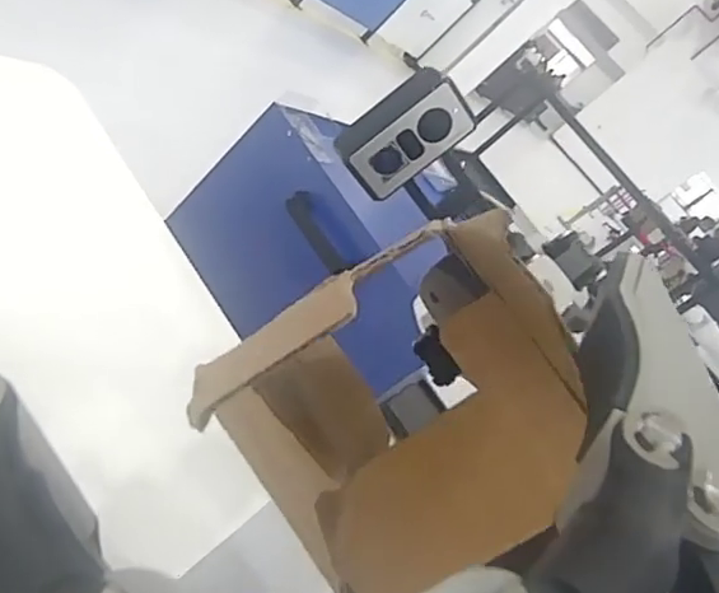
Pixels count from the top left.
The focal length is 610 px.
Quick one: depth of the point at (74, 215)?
61.6 cm

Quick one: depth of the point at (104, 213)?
65.5 cm

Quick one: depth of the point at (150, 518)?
48.7 cm

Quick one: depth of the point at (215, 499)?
54.8 cm

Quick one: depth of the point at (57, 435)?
46.2 cm

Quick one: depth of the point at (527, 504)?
15.9 cm

